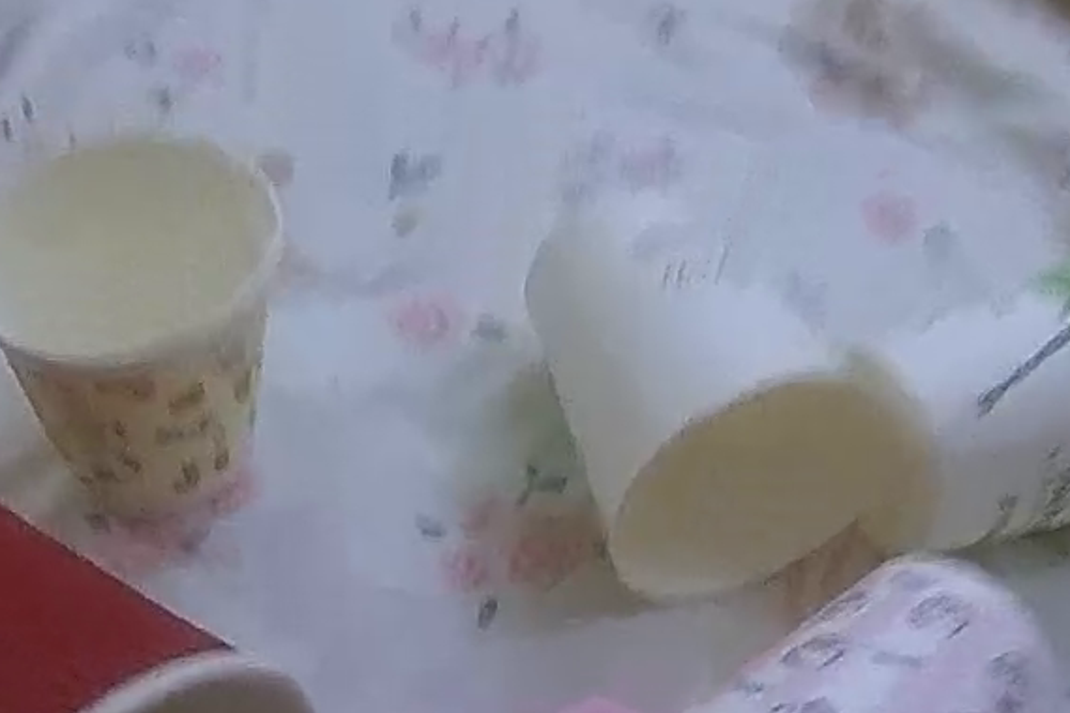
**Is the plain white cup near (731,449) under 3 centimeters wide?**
no

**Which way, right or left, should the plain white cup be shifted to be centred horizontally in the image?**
left

